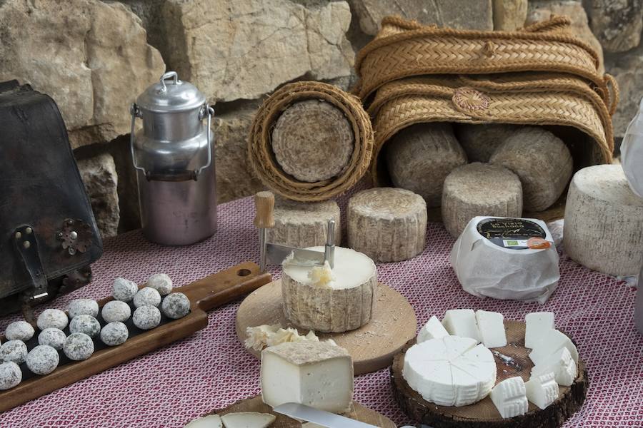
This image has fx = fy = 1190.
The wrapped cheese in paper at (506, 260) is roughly 0.14m across.
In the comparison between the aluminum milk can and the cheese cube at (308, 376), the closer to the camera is the cheese cube.
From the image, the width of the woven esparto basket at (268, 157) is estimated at 0.18m.
